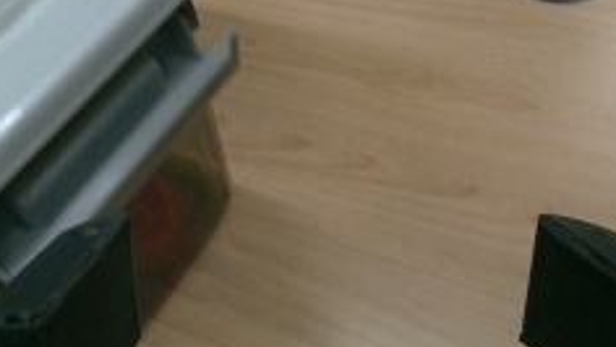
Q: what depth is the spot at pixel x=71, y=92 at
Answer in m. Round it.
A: 0.14 meters.
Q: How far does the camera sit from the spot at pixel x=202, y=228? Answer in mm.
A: 261 millimeters.
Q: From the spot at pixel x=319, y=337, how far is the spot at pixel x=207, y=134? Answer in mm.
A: 99 millimeters.
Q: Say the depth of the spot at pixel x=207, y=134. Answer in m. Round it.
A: 0.25 meters.
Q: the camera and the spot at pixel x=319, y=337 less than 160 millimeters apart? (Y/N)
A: N.
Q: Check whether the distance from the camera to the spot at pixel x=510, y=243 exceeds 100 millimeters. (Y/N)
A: Y.
